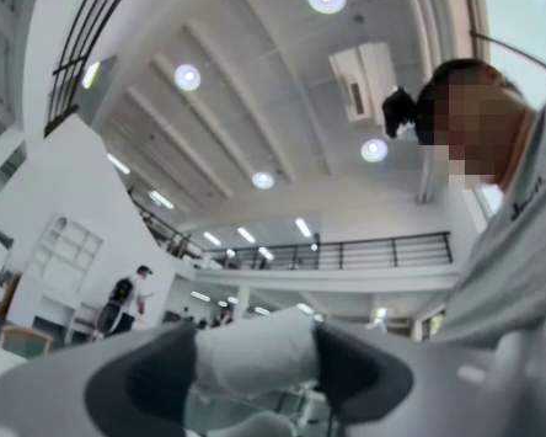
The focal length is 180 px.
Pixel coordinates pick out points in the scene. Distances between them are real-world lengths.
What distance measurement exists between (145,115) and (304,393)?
28.768 feet

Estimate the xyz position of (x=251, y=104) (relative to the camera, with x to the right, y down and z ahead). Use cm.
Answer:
(-50.9, -304.3, 451.0)

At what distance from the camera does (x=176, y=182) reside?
7390 mm

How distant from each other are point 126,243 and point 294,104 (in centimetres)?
518.1

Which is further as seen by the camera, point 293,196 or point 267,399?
point 293,196

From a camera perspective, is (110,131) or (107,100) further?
(110,131)

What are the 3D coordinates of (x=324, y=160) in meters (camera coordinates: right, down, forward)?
(1.643, -1.852, 5.820)

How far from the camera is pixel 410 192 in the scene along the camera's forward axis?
4594mm

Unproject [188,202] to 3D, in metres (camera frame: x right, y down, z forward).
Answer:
(-4.102, -0.831, 8.492)

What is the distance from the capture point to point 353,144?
5.030 m

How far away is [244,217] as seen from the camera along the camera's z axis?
6.909 m

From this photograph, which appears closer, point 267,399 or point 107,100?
point 267,399

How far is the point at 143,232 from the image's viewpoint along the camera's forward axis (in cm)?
345.8

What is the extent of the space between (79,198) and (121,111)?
14.467 feet

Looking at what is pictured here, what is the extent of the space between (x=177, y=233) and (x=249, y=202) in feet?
9.635

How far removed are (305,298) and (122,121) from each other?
28.470 feet

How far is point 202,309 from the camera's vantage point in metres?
8.074

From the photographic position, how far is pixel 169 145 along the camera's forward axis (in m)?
5.919

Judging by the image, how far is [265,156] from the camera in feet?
20.237

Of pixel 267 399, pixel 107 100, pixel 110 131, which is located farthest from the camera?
pixel 110 131

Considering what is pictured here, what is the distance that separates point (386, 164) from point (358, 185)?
1086mm

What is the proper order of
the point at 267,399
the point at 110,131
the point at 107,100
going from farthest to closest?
1. the point at 110,131
2. the point at 107,100
3. the point at 267,399

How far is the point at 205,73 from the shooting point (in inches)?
157.73
